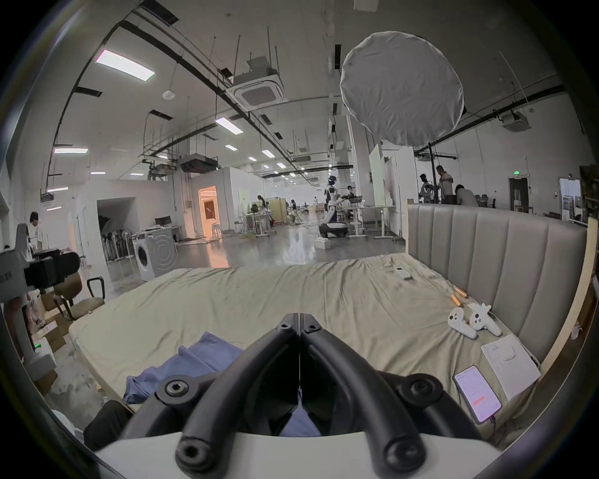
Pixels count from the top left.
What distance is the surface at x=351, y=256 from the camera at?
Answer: 2.8 metres.
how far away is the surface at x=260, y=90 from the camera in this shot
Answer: Depth: 2.6 metres.
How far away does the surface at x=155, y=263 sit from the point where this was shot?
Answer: It's 2.2 metres away.
